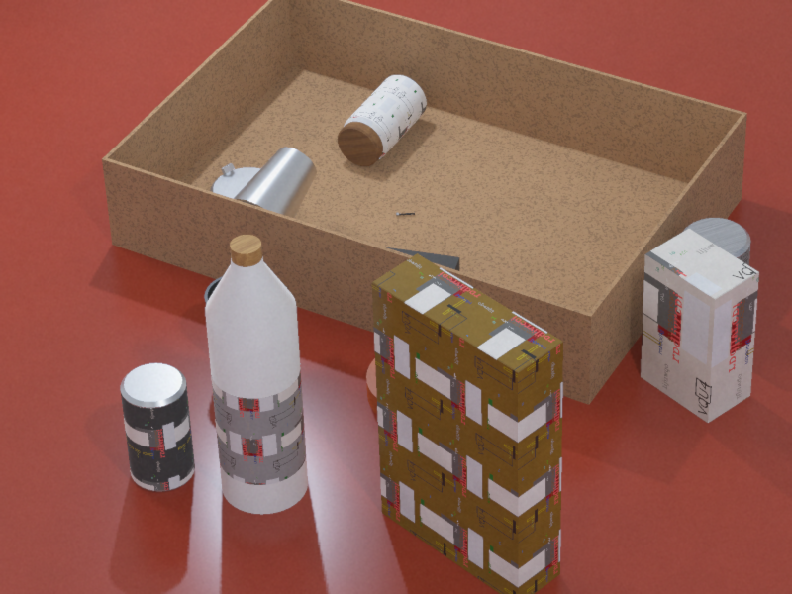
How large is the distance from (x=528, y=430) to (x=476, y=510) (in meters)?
0.140

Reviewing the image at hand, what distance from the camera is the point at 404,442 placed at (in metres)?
2.646

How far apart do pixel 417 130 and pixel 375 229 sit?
0.644ft

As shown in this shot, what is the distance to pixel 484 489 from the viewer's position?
2.581 metres

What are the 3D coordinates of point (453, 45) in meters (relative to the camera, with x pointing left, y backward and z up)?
(-0.068, -3.206, 0.296)

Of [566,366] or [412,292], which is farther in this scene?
[566,366]

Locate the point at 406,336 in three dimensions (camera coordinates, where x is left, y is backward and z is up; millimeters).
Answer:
(-10, -2554, -37)

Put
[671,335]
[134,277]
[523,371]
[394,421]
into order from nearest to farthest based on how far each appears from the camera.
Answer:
[523,371] → [394,421] → [671,335] → [134,277]

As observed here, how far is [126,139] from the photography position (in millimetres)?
3049

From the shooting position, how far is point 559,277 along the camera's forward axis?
9.914ft

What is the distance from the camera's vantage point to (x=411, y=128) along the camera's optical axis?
324.9 centimetres

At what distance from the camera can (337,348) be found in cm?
294.3

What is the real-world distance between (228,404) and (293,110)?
702 mm

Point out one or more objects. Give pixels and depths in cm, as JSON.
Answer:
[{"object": "cup", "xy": [280, 182], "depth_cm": 302.9}, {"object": "can", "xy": [157, 427], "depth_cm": 271.6}]

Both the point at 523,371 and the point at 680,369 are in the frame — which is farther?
the point at 680,369

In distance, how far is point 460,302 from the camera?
2.526 m

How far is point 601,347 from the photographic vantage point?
2843mm

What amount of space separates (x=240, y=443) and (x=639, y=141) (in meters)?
0.710
